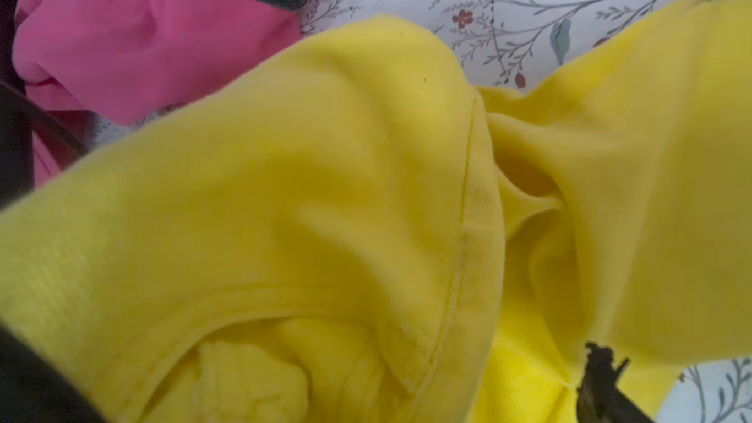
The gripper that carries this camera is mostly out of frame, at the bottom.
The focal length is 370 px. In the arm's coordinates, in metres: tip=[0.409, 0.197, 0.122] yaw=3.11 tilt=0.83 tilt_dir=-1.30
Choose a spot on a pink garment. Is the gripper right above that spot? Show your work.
Pink garment: pixel (134, 36)
Spot straight below the gripper: (482, 354)
Error right in the picture: about -0.233 m
Error up in the picture: about 0.197 m
Picture right, in the arm's axes = (cos(yaw), sin(yaw)) = (cos(3.11), sin(3.11)) = (-1.000, 0.032)
Picture up, in the arm's axes = (-sin(yaw), cos(yaw)) = (-0.032, -1.000)
Move = error right * picture right + error up * picture up = -0.233 * (-1.000, 0.032) + 0.197 * (-0.032, -1.000) = (0.227, -0.204) m
New position = tip + move = (0.409, 0.197) + (0.227, -0.204) = (0.636, -0.007) m
Distance to move = sqrt(0.227^2 + (-0.204)^2) = 0.305 m
Lined up (within 0.02 m)? 0.305 >= 0.02, so no
